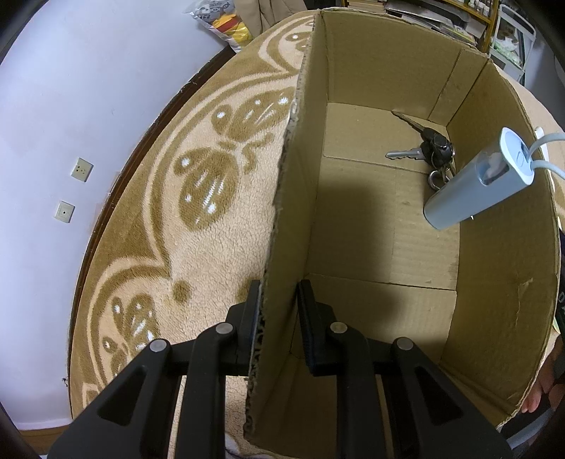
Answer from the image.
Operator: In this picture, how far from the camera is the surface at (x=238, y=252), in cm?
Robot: 18.6
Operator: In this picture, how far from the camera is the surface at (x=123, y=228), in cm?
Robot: 24.3
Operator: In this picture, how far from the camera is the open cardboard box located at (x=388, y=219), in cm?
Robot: 15.6
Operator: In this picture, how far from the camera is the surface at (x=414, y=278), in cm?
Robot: 14.2
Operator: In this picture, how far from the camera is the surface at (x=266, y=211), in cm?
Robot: 18.9
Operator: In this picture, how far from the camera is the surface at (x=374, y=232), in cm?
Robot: 15.6
